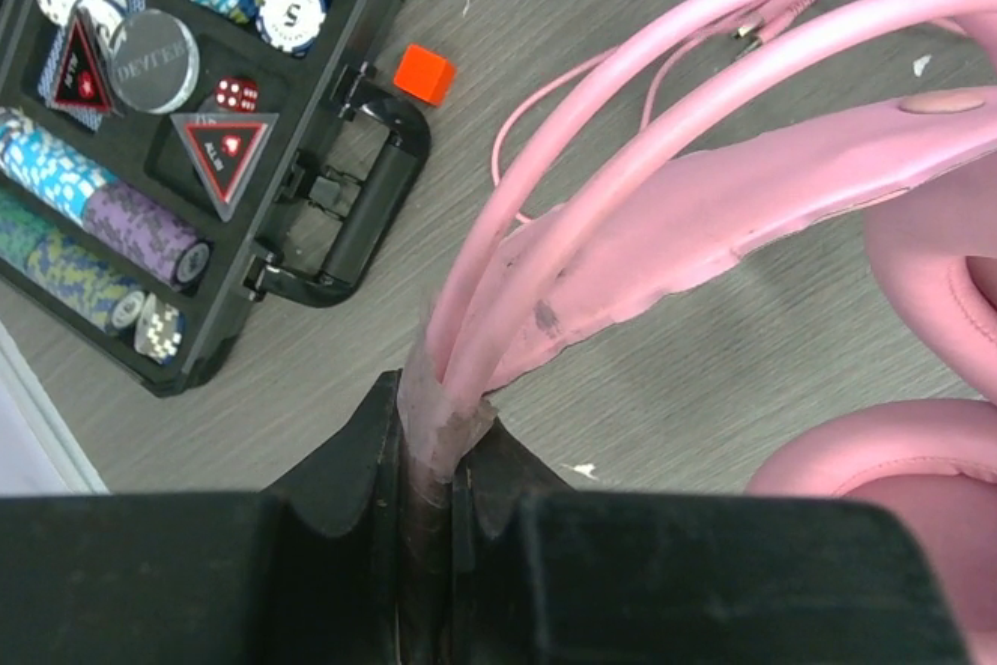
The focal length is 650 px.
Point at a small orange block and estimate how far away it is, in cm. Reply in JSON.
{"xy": [424, 71], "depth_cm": 37.0}
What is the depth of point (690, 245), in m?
0.097
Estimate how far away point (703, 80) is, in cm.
35.6
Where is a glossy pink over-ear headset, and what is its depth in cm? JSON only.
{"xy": [948, 160], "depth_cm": 10.2}
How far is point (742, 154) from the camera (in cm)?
10.9
